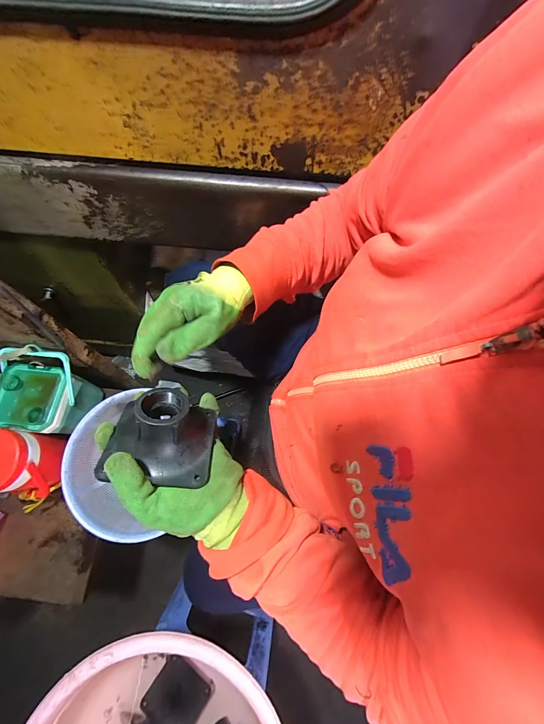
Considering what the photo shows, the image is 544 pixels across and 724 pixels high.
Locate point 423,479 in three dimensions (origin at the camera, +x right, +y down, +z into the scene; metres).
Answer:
(0.086, 0.067, 0.169)

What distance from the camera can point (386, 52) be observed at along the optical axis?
30.1 cm

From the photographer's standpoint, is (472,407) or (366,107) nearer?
(472,407)

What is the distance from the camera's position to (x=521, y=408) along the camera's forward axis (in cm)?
13.4

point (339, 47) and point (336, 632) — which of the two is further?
point (339, 47)

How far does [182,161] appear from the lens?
0.419 meters

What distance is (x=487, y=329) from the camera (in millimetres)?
152

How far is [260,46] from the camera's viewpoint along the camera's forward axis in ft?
0.985

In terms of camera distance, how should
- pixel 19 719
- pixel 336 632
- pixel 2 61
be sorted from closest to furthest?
pixel 336 632
pixel 2 61
pixel 19 719

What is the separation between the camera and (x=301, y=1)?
0.270 m

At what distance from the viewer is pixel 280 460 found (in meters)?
0.392

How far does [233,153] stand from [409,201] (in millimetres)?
295

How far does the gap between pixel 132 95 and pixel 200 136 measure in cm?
8.7

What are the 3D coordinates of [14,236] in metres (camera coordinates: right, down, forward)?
(-0.532, -0.260, 0.579)

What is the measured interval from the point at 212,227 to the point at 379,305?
0.388 m

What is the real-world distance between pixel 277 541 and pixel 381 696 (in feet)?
0.421

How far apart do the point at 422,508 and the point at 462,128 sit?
0.728 feet

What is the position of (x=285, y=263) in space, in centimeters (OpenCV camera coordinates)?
(1.5, -11.1, 32.8)

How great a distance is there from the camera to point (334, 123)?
36.0cm

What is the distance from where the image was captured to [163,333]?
25.3cm

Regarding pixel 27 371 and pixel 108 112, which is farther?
pixel 27 371

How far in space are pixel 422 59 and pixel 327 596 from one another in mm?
523

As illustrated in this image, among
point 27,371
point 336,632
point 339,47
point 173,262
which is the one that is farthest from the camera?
point 173,262
